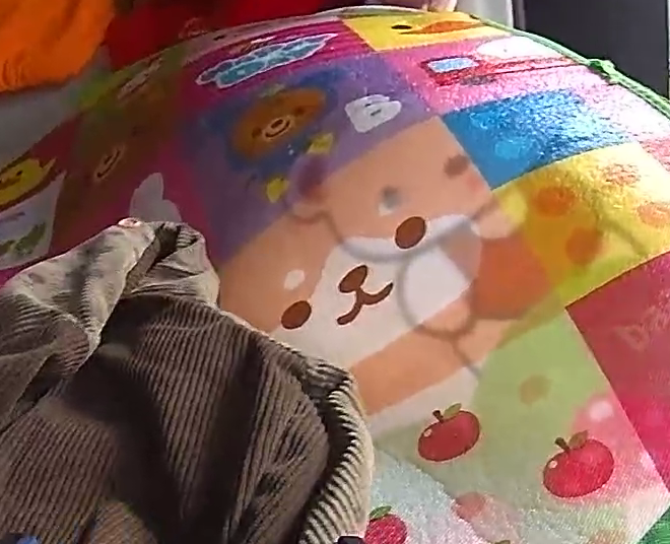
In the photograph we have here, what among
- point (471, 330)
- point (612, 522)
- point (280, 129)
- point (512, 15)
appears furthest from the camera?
point (512, 15)

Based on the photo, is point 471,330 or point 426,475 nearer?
point 426,475

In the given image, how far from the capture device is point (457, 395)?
356 millimetres

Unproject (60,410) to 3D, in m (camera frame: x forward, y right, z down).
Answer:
(0.307, -0.117, 0.059)

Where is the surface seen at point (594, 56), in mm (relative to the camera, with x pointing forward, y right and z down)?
(1028, 382, -314)

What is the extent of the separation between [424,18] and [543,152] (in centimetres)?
39.1

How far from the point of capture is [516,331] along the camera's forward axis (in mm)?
364

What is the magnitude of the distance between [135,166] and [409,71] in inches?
11.01

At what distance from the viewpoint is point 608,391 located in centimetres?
31.2

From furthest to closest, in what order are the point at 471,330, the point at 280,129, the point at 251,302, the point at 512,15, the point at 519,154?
the point at 512,15
the point at 280,129
the point at 251,302
the point at 519,154
the point at 471,330

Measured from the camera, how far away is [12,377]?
0.984ft

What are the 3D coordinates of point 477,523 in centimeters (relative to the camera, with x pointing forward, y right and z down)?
(28.3, 5.8, 9.6)

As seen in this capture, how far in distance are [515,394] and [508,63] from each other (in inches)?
11.85

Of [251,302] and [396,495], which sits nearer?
[396,495]

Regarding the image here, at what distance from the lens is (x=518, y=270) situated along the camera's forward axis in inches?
15.23

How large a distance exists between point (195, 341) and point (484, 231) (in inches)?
6.68

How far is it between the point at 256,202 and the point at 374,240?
0.125 meters

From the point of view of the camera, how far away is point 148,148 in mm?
692

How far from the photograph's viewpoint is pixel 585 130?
0.440 metres

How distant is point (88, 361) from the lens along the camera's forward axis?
1.102 feet

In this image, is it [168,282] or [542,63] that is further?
[542,63]

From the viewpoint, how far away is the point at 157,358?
0.343 m

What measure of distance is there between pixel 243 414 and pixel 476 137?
9.69 inches
